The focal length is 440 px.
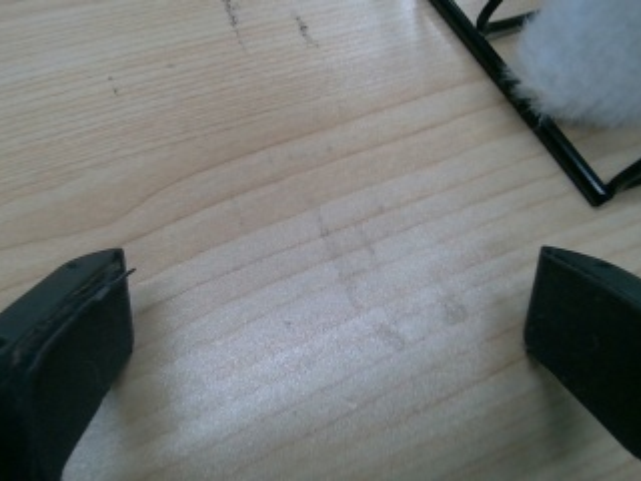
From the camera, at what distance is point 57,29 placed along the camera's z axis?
142mm

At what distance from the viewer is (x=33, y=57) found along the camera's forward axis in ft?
0.448

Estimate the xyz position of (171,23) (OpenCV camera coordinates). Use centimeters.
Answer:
(-5.2, -7.5, 14.6)

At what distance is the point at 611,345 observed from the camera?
0.075 metres

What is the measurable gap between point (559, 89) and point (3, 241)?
0.554 ft

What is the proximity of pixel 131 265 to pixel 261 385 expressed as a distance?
0.047 metres

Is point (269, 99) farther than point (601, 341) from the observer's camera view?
Yes

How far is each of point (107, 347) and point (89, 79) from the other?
0.099 meters

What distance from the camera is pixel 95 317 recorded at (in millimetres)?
72

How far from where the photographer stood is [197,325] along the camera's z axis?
107mm

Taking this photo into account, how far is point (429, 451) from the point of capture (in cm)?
9.9

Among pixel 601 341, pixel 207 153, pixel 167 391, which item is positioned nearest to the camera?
pixel 601 341

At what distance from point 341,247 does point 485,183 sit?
46mm

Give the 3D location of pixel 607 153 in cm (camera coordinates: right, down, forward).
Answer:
(8.3, -2.5, 13.3)

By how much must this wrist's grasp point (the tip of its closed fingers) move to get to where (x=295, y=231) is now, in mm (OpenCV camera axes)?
(-6, -10, 4)

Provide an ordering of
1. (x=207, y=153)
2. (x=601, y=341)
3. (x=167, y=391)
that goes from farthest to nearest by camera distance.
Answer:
(x=207, y=153) → (x=167, y=391) → (x=601, y=341)

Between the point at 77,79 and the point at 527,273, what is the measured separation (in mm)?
147

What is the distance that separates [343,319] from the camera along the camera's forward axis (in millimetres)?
110

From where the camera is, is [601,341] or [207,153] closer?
[601,341]

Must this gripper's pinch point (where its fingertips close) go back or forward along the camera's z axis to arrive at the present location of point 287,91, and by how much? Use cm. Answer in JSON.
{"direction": "forward", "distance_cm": 2.3}

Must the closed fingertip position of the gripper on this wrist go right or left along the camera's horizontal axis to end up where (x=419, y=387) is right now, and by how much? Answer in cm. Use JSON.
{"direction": "right", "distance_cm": 2.4}

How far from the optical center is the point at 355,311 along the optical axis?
0.111 m

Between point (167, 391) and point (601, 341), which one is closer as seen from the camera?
point (601, 341)

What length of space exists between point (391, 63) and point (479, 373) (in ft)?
0.320

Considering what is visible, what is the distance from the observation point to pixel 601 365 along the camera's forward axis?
78 mm

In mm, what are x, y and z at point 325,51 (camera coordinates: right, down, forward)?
(1, -62, 144)

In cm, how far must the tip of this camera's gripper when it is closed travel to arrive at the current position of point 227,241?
2.5
